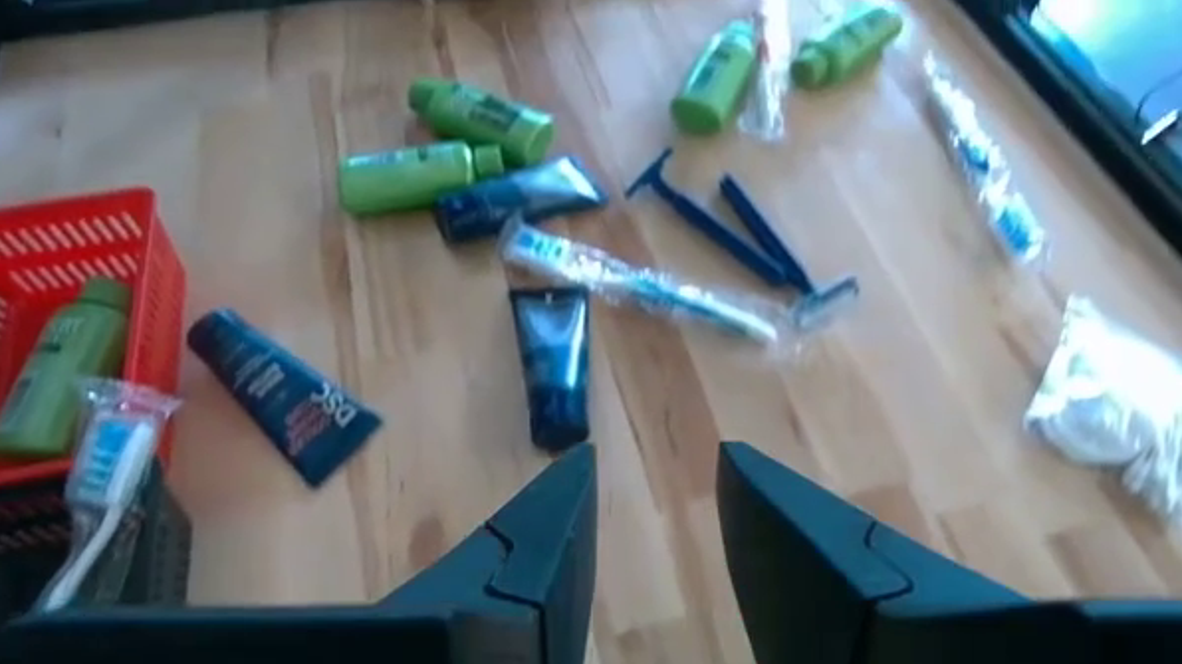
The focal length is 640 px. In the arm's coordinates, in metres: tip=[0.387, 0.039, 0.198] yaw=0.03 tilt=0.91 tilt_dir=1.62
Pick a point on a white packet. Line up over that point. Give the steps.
White packet: at (1129, 413)
Where the gripper would land: (641, 635)
Offset right in the image ≈ 0.247 m
Offset up in the image ≈ 0.099 m
Image right, in the arm's axes = (cos(yaw), sin(yaw)) = (cos(0.03), sin(0.03)) = (1.000, 0.030)
Image up, in the arm's axes = (-sin(yaw), cos(yaw)) = (-0.030, 1.000)
Move = offset right × image right + offset up × image up = 0.247 × (1.000, 0.030) + 0.099 × (-0.030, 1.000) = (0.244, 0.106) m
New position = tip + move = (0.387, 0.039) + (0.244, 0.106) = (0.631, 0.145) m
Distance to move = √(0.244² + 0.106²) = 0.266 m
Lined up already (within 0.02 m)? 0.266 ≥ 0.02, so no
